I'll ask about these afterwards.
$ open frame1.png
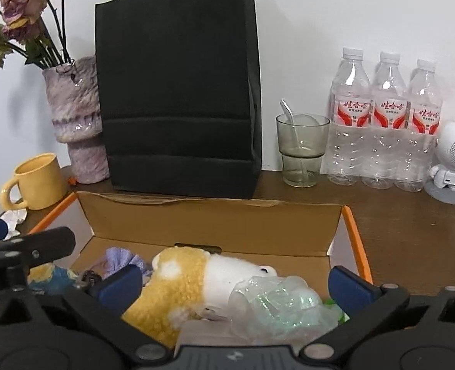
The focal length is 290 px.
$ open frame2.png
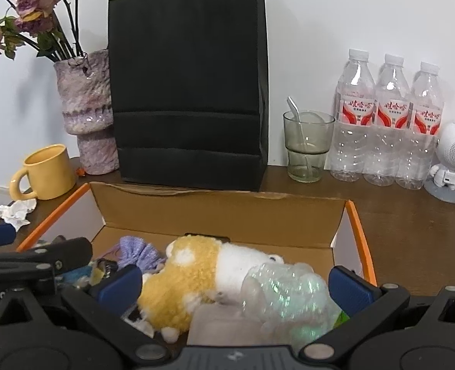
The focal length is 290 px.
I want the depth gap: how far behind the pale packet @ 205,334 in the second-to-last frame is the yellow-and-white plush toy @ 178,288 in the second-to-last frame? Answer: The yellow-and-white plush toy @ 178,288 in the second-to-last frame is farther by 3.0cm.
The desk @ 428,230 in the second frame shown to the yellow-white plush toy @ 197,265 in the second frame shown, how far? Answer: Best guess: 33.8cm.
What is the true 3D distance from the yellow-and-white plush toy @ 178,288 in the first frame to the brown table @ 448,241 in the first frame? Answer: Around 35.7cm, point to point.
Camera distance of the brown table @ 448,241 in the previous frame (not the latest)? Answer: Around 30.6cm.
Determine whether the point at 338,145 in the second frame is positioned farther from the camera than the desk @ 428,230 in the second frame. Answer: yes
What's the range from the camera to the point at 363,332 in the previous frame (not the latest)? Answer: Approximately 5.9cm.
